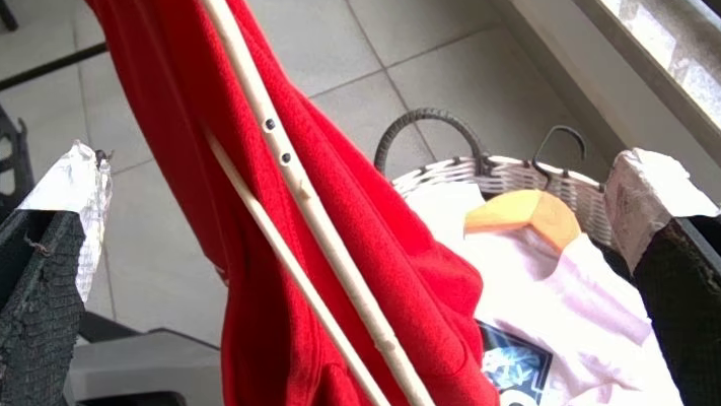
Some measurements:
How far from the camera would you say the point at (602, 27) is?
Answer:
90.1 centimeters
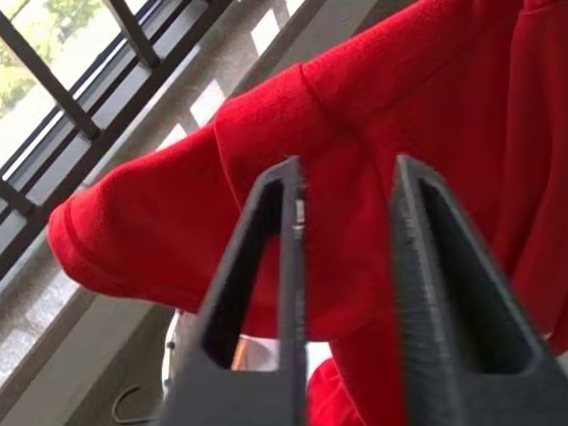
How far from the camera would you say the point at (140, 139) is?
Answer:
94.4 centimeters
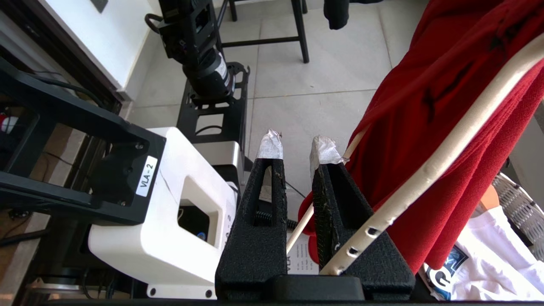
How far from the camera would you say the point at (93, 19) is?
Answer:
111.8 centimeters
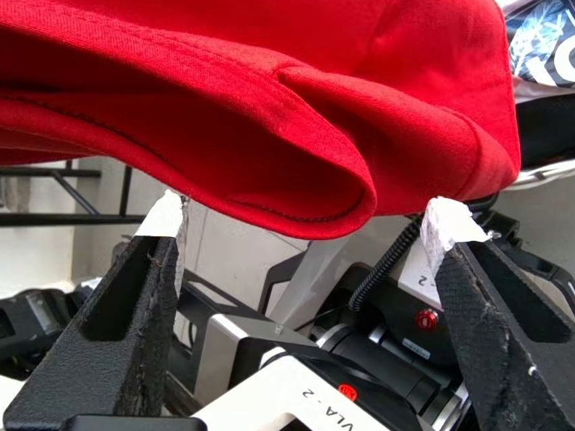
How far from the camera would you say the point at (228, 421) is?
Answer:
37.3 centimeters
